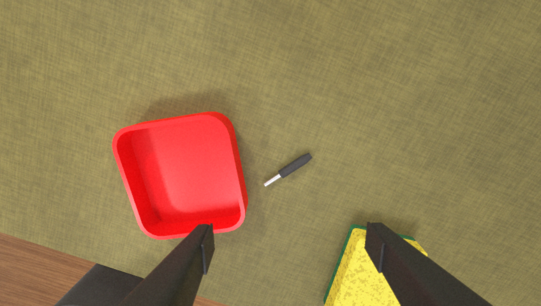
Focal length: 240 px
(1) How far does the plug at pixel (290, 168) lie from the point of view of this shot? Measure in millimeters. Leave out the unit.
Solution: 215
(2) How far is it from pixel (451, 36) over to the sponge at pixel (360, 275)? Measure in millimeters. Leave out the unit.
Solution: 213
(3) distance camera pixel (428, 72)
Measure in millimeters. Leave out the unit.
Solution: 197
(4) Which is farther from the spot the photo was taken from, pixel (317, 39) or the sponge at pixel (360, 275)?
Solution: sponge at pixel (360, 275)
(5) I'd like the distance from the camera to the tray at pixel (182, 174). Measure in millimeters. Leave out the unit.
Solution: 224
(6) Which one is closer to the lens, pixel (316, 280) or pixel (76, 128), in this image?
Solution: pixel (76, 128)
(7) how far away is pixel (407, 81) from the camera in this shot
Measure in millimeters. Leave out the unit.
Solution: 200
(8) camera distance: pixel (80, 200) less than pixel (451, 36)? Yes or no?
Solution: no
